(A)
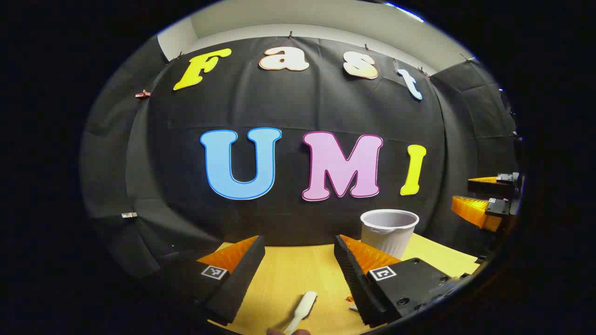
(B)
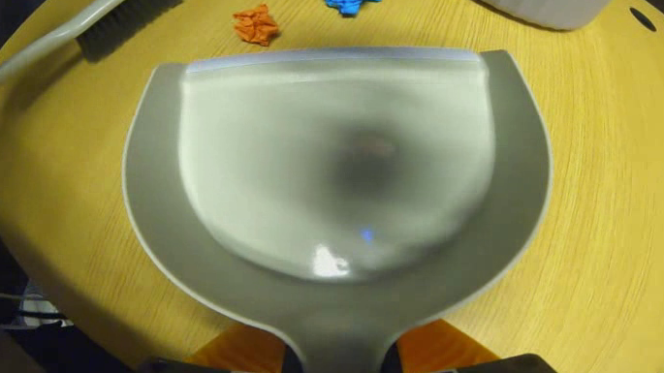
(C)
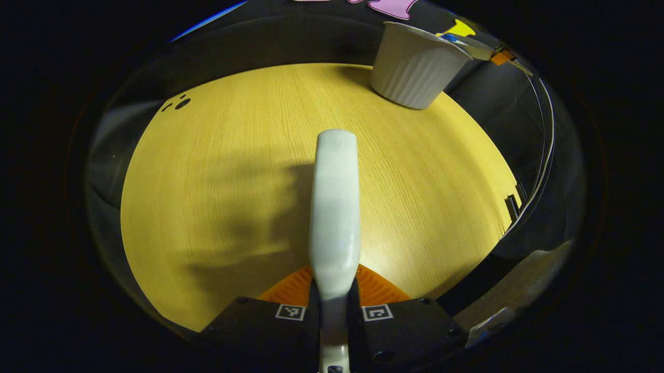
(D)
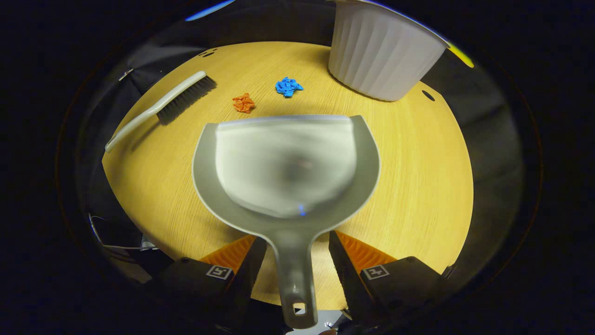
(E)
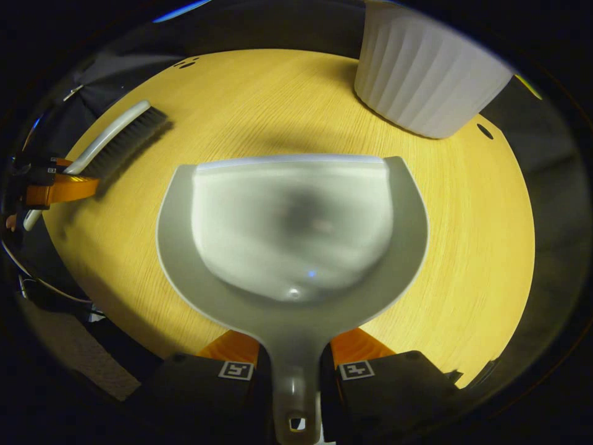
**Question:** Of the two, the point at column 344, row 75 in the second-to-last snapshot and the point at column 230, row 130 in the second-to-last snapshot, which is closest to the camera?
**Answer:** point at column 230, row 130 in the second-to-last snapshot

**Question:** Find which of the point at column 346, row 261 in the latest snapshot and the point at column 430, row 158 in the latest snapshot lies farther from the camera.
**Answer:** point at column 430, row 158 in the latest snapshot

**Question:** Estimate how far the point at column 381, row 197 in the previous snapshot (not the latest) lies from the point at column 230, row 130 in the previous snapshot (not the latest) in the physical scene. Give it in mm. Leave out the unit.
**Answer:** 223

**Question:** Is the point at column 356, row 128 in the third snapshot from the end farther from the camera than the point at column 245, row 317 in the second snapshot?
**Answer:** yes

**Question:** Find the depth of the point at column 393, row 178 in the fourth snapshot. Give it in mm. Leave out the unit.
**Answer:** 185

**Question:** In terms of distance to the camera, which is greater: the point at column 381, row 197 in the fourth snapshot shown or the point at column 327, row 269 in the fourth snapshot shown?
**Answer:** point at column 381, row 197 in the fourth snapshot shown

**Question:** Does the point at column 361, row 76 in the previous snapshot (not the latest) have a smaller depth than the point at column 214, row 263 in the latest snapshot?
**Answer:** no

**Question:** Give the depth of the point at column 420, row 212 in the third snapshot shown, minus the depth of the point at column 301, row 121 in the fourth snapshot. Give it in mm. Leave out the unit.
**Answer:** 33

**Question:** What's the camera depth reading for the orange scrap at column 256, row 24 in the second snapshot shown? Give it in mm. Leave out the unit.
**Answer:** 193

